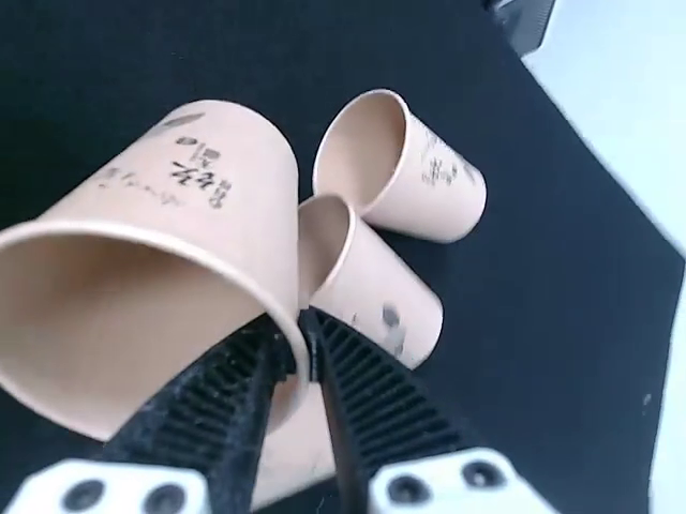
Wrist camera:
<question>Depth of the point at (487, 161) from the viewer, in millimeters? Just the number.</question>
<answer>362</answer>
<question>Depth of the point at (45, 485) from the viewer, in millimeters? Just the number.</question>
<answer>73</answer>
<question>Depth of the point at (558, 329) from the viewer, in millimeters? Just the number.</question>
<answer>387</answer>
<question>Depth of the point at (651, 62) from the viewer, in millimeters? Just the number.</question>
<answer>735</answer>
